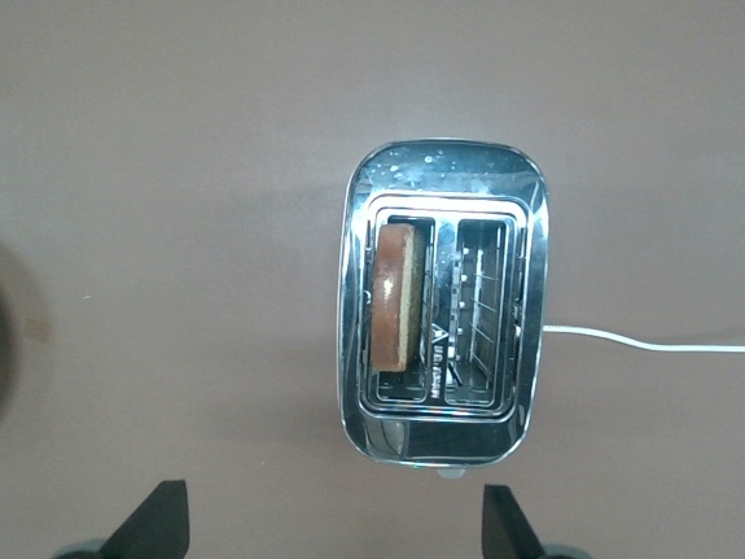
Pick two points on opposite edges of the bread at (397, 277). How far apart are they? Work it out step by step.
Physical size ~ 10.1 cm
Endpoints: (391, 371), (402, 224)
Size in pixels = sqrt((402 - 391)**2 + (371 - 224)**2) = 147 px
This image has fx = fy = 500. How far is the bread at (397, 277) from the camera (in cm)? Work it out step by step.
Depth = focal length * physical size / size in pixels = 500 * 10.1 / 147 = 34.4 cm
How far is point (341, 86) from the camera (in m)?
0.536
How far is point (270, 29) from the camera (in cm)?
53.1
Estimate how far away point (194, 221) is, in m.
0.556
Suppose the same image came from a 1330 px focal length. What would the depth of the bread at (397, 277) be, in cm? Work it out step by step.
Depth = focal length * physical size / size in pixels = 1330 * 10.1 / 147 = 91.4 cm
